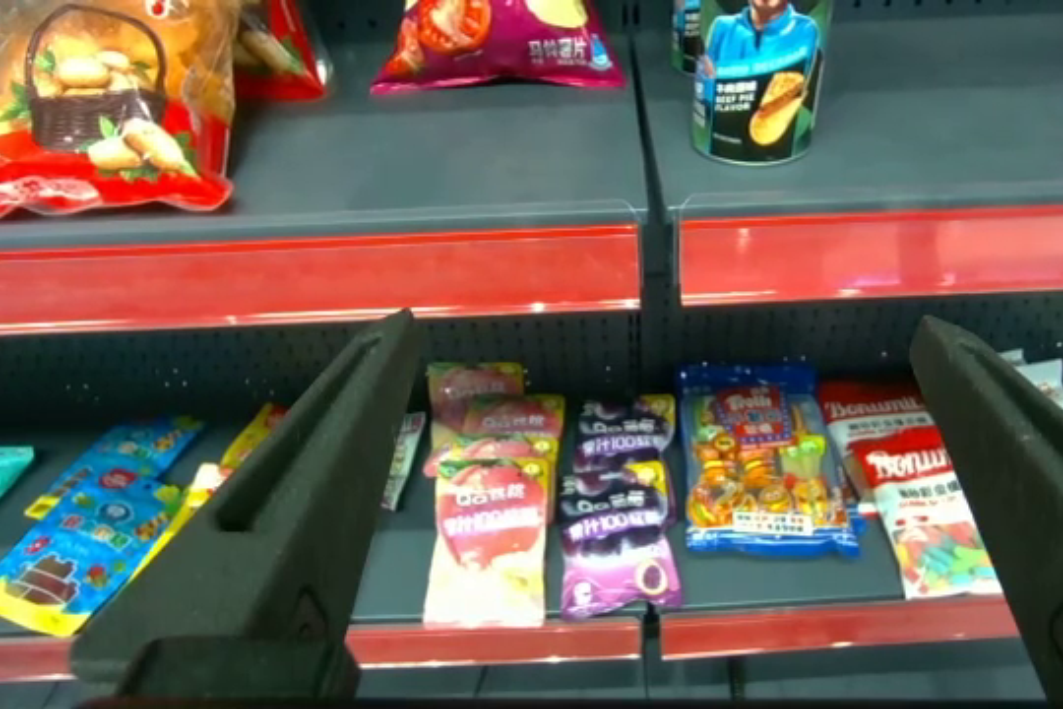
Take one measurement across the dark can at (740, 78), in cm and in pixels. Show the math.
Physical size: about 6.1 cm
Endpoints: (695, 75), (817, 85)
Size in the image = sqrt((817 - 695)^2 + (85 - 75)^2) = 122 px
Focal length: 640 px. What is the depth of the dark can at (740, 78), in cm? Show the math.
Depth = focal length * physical size / size in the image = 640 * 6.1 / 122 = 32.0 cm
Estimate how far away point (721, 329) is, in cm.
73.5
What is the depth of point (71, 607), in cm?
62.7
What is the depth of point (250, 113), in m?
0.41
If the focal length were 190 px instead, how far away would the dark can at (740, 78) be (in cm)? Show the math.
Depth = focal length * physical size / size in the image = 190 * 6.1 / 122 = 9.5 cm
